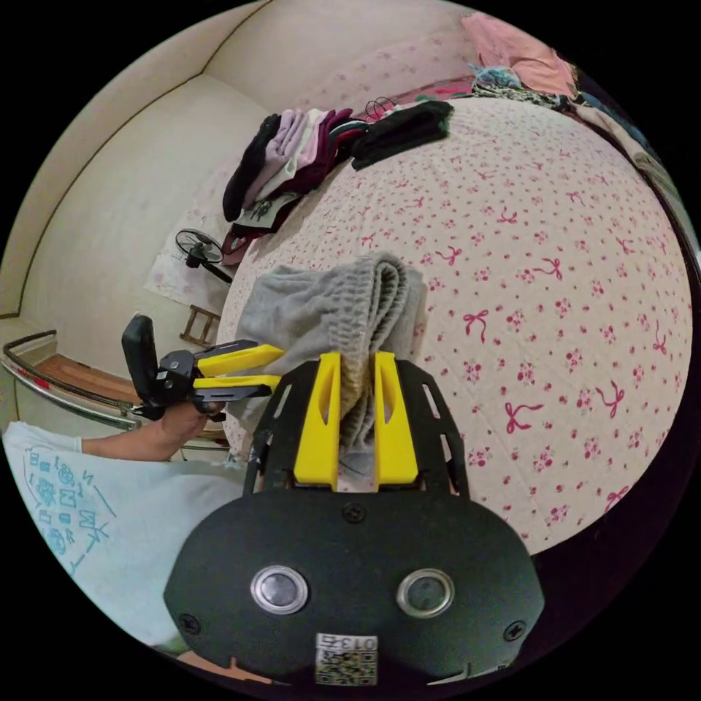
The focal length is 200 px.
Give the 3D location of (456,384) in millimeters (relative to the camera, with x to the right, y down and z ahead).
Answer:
(109, 28, 195)

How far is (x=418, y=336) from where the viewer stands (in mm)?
236

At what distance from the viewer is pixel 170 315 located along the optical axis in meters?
1.616

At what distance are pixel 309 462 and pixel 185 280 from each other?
8.202 feet

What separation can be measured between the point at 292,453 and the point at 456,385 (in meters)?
0.182

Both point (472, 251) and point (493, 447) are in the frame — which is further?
point (472, 251)

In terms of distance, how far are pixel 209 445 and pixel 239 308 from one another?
0.773 metres

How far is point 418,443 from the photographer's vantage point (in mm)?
69

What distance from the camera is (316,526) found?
4.2 centimetres

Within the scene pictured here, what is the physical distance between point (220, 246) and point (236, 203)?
1.489 metres

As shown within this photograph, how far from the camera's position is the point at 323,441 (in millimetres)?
70

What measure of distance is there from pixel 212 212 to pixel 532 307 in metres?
2.772

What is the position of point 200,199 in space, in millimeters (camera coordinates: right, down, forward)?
(-1658, -1722, 1469)

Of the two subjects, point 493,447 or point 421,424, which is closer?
point 421,424

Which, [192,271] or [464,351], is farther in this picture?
[192,271]

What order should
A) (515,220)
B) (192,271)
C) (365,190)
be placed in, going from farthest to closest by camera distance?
(192,271) > (365,190) > (515,220)

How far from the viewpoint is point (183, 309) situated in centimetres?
170.5

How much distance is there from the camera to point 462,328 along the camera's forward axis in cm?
20.6

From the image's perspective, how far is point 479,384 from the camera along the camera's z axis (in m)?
0.181

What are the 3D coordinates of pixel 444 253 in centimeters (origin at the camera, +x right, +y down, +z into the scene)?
(12.6, -14.1, 24.2)

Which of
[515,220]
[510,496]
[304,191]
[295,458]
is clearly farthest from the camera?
[304,191]

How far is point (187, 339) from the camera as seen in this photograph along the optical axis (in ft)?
5.887

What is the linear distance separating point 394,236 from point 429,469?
349 millimetres
